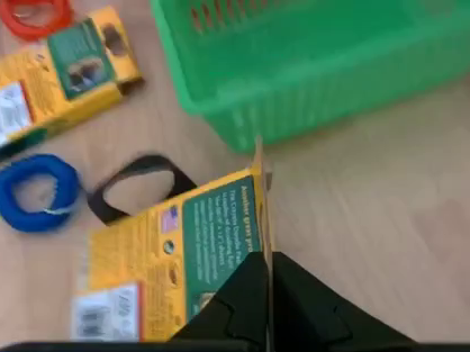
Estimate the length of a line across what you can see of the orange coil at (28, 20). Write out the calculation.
Actual span ≈ 5.2 cm
Edges: (2, 20), (72, 20)
Span in pixels = 72 - 2 = 70 px
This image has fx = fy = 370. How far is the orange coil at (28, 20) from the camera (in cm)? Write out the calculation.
Distance from the camera = focal length · actual span / span in pixels = 370 · 5.2 / 70 = 27.5 cm
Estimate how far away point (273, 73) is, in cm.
21.1
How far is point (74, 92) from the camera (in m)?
0.220
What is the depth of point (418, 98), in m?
0.192
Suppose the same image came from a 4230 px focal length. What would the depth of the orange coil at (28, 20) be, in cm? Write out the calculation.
Distance from the camera = focal length · actual span / span in pixels = 4230 · 5.2 / 70 = 314.2 cm
